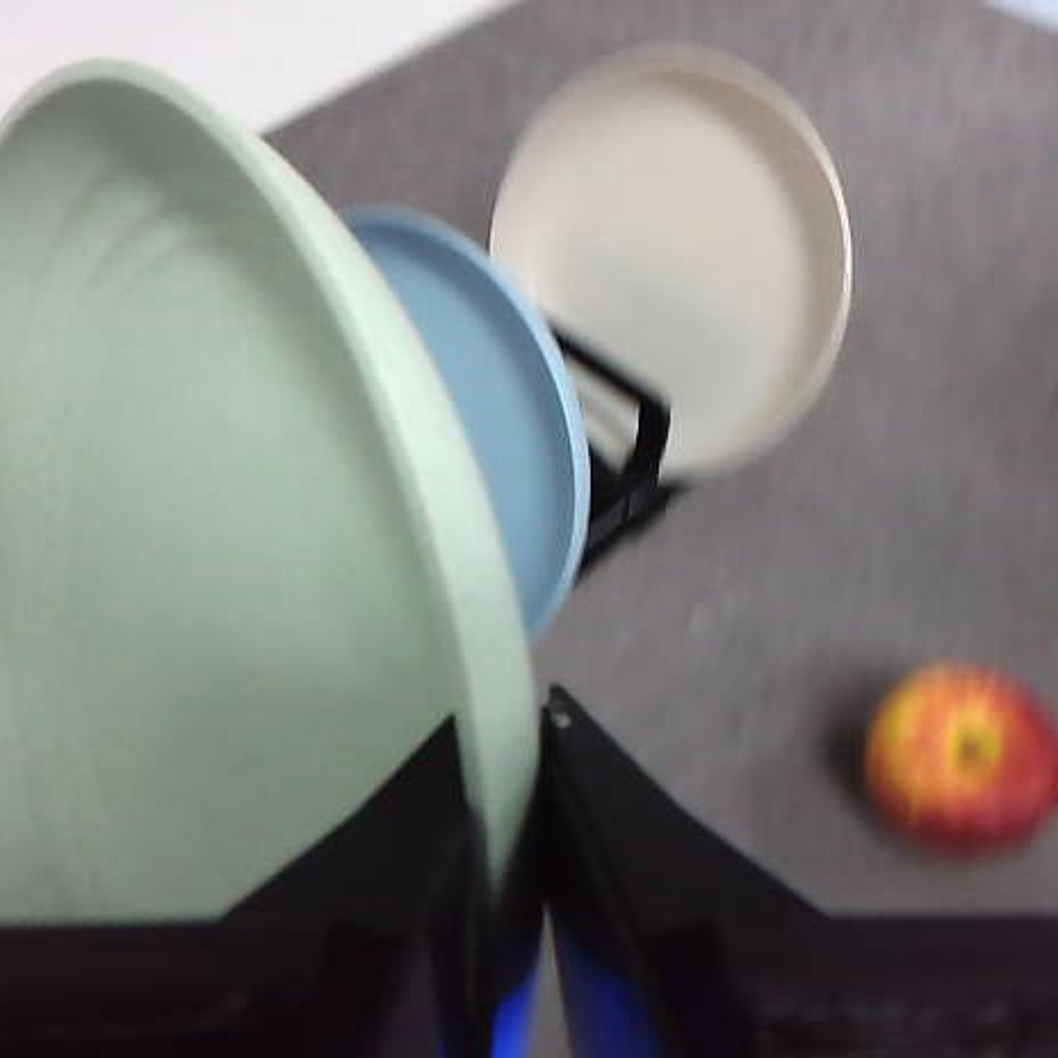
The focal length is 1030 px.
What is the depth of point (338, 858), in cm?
8.8
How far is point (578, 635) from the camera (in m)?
0.496
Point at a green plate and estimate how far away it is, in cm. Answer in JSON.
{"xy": [215, 580], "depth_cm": 18.0}
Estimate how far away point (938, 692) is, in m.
0.402
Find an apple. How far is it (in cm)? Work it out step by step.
Pixel: (965, 749)
Edges: (965, 664), (965, 849)
Span in pixels = 849 − 664 = 185 px
Actual span ≈ 6.9 cm
Depth = focal length × actual span / span in pixels = 1030 × 6.9 / 185 = 38.4 cm
